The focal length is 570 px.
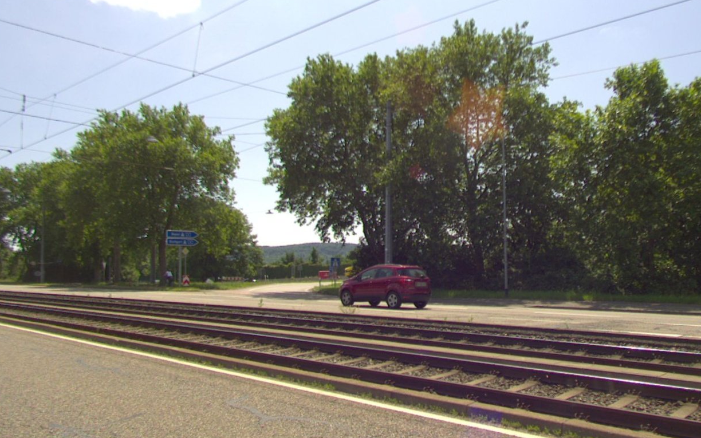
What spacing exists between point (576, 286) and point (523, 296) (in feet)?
10.0

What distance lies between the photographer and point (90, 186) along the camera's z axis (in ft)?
176

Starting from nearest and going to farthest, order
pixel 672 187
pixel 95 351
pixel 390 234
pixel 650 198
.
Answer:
pixel 95 351 → pixel 650 198 → pixel 672 187 → pixel 390 234

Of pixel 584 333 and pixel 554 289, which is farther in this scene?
pixel 554 289

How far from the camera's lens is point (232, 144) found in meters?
59.6

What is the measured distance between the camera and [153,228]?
54.9 metres

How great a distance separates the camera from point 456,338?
1222 cm

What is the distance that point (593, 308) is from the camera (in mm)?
21572

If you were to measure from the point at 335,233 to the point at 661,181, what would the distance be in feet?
84.2

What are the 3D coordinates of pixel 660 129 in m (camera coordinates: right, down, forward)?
(13.82, -3.89, 24.38)

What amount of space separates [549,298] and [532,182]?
31.8 ft

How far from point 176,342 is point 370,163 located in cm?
2904

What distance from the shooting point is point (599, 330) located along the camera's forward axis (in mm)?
13331

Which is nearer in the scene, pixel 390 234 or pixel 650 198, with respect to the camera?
pixel 650 198

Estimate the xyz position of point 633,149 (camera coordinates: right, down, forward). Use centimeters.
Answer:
(1198, -292, 2327)

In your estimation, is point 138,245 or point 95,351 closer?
point 95,351

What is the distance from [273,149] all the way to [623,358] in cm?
3449

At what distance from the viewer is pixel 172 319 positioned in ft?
59.9

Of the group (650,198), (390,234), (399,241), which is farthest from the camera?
(399,241)

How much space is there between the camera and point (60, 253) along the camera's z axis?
8207cm

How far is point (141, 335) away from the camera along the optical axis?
1521 centimetres

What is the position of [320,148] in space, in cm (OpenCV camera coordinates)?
(-214, -518, 4399)

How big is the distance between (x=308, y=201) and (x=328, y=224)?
465 cm
